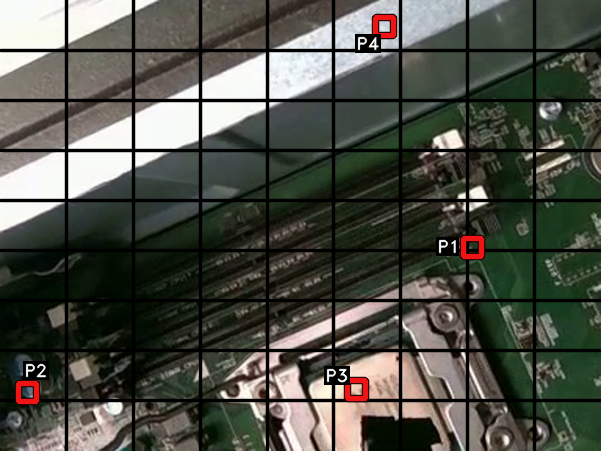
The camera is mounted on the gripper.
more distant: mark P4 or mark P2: Mark P2
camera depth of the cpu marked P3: 9 inches
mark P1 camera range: 9 inches
